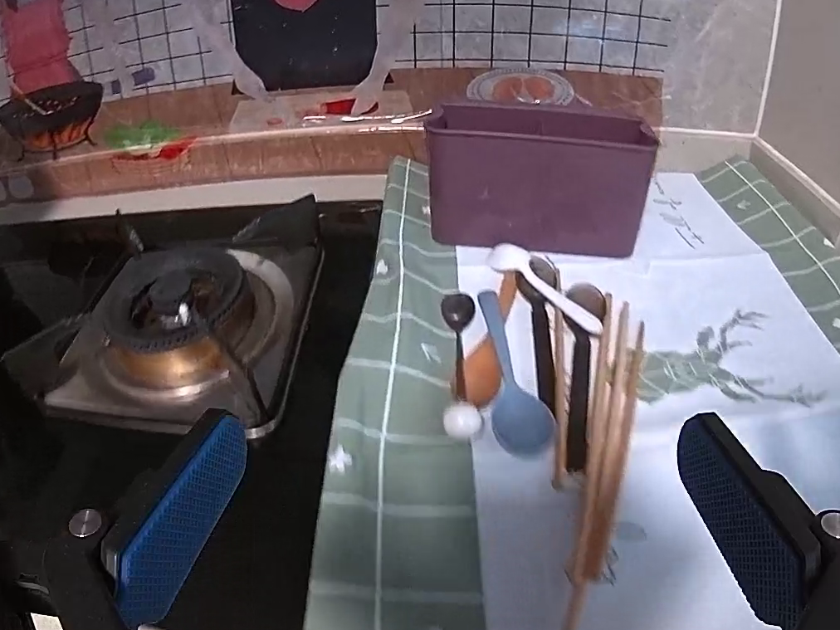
For my lab report, what is the width of the purple utensil holder @ (539,177), in cm?

About 17.8 centimetres

Between the gas stove @ (45,368) and the purple utensil holder @ (539,177), what's closest to the camera?

The gas stove

